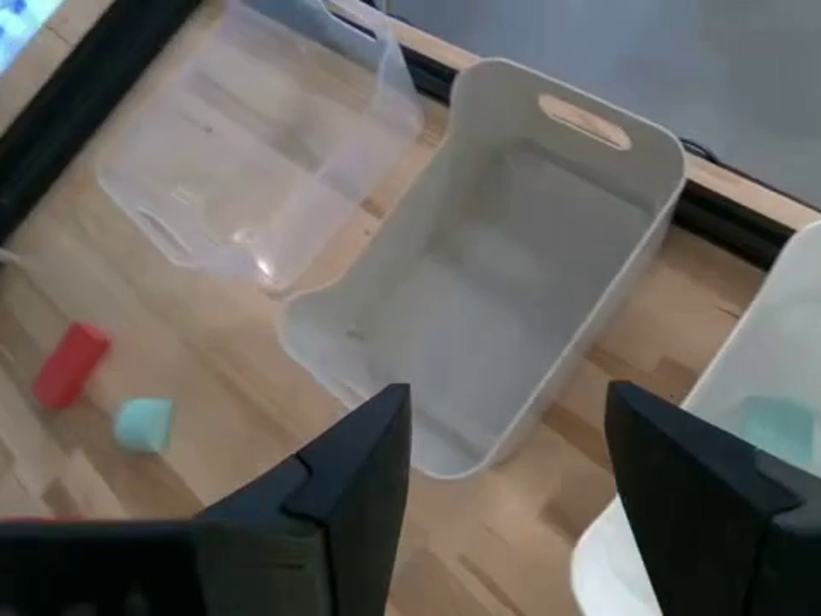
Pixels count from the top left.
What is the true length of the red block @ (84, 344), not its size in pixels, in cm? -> around 6.8 centimeters
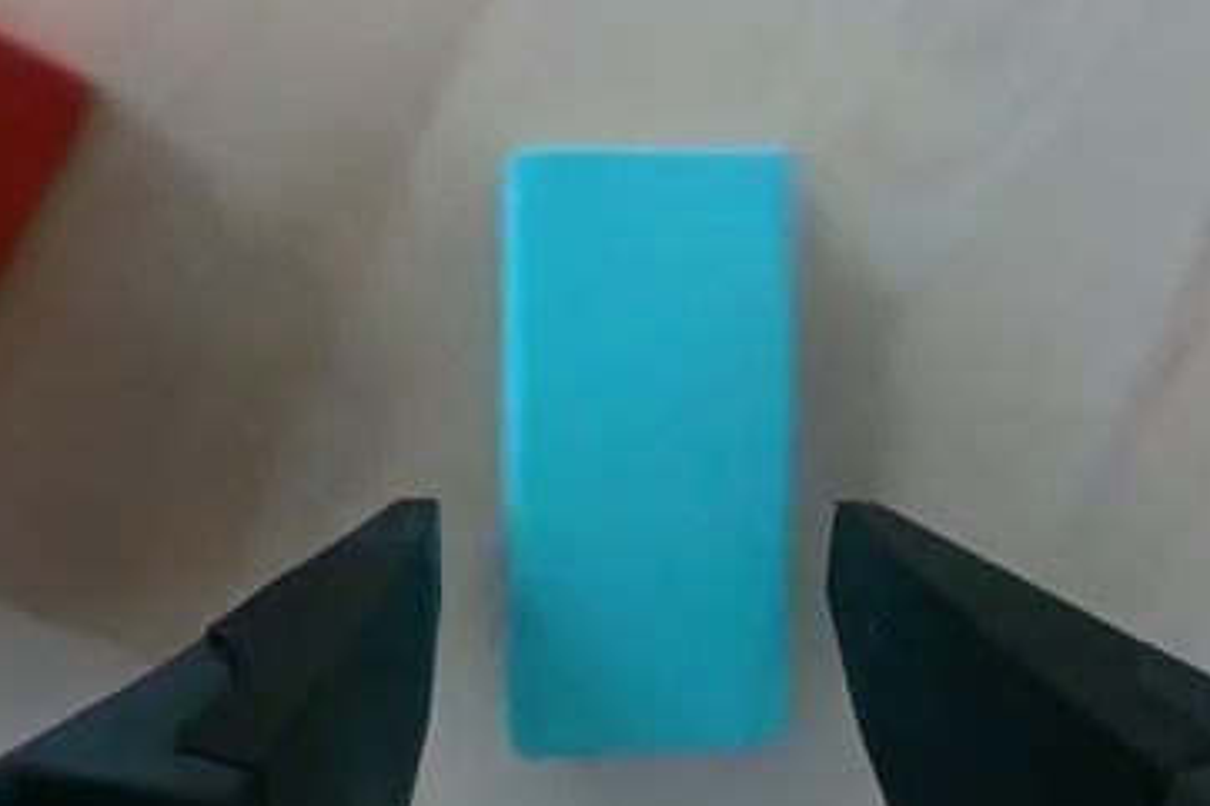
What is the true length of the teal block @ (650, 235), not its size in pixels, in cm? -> around 5.7 centimeters
